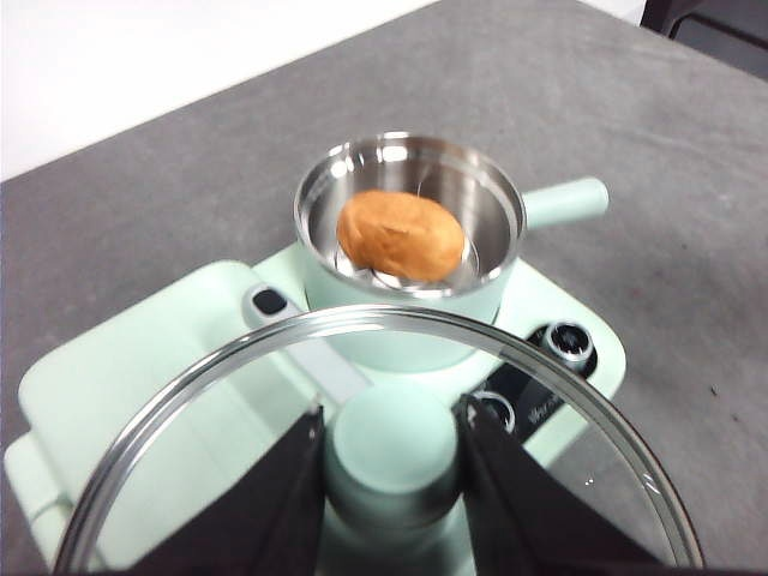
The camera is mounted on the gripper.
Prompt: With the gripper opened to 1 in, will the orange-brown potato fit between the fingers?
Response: no

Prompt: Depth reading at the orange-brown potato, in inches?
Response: 14.2 in

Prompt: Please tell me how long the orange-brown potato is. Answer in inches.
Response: 3.5 in

